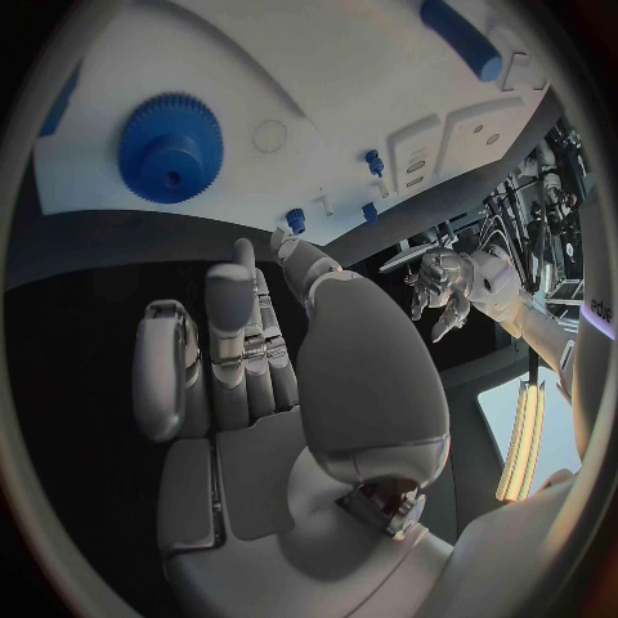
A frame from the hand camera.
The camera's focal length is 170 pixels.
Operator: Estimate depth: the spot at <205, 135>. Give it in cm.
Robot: 6.7 centimetres
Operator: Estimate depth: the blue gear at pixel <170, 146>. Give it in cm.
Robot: 5.4 centimetres
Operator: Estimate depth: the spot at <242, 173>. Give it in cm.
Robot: 11.5 centimetres
